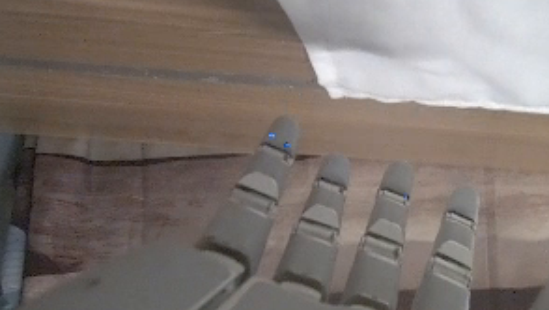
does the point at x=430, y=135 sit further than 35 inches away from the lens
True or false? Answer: false
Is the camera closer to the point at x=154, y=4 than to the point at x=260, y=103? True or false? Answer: true
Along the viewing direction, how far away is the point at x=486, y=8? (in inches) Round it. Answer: about 7 inches
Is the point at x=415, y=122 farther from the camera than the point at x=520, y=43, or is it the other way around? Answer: the point at x=415, y=122
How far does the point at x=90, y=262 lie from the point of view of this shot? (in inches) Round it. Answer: about 25 inches
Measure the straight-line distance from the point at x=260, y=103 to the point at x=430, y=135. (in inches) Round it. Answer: about 6 inches
